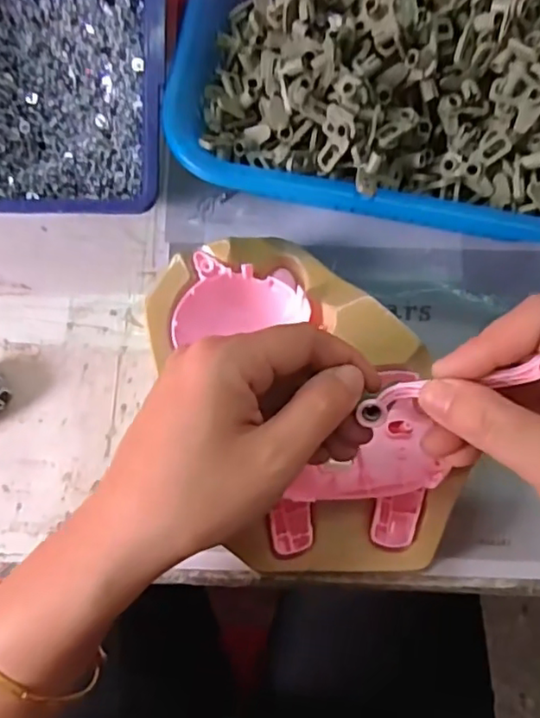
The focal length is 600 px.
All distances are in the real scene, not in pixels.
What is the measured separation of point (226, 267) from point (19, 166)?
0.151 meters

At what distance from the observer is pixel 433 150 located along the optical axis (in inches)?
13.16

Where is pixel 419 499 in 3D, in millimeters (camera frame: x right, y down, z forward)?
(78, 74, 308)

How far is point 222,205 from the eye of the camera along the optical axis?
0.379 metres

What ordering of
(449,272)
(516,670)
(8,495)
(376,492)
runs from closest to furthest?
(376,492) → (8,495) → (449,272) → (516,670)

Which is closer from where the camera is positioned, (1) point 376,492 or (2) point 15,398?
(1) point 376,492

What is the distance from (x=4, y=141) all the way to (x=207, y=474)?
27.1 cm

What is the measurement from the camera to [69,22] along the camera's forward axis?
1.192 ft

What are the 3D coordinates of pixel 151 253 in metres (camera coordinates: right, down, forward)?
(-0.073, -0.064, 0.373)

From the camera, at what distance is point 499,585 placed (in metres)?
0.327

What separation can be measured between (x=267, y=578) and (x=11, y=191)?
0.272 m

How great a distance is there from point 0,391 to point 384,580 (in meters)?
0.244

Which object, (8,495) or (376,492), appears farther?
(8,495)

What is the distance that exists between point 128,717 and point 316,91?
0.415m

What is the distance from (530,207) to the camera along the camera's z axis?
1.045ft

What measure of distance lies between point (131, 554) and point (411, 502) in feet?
0.534

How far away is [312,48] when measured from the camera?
31.8cm

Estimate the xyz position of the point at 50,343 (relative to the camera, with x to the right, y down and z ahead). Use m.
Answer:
(-0.132, -0.008, 0.358)

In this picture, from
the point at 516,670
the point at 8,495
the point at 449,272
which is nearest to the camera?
the point at 8,495

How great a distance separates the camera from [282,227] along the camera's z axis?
14.54 inches

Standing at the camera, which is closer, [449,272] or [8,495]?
[8,495]

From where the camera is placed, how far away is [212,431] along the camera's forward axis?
0.212 meters

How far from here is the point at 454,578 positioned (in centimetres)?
32.8
